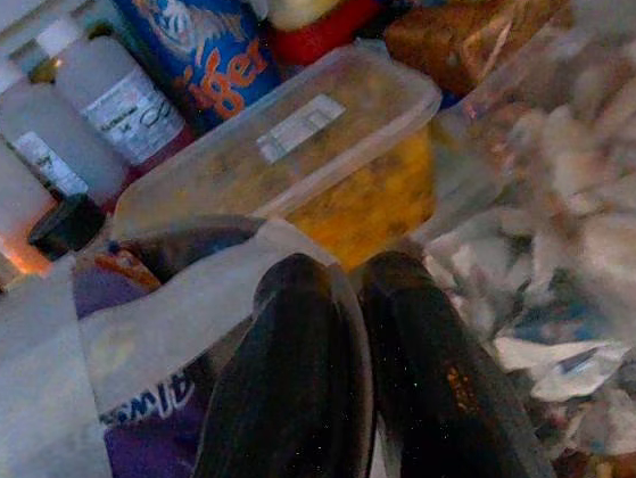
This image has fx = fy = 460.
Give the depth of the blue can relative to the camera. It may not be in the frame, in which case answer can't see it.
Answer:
0.255 m
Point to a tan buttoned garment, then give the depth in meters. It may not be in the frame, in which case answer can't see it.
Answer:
can't see it
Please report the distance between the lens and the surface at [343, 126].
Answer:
0.199 m
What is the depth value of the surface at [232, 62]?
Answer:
0.265 m
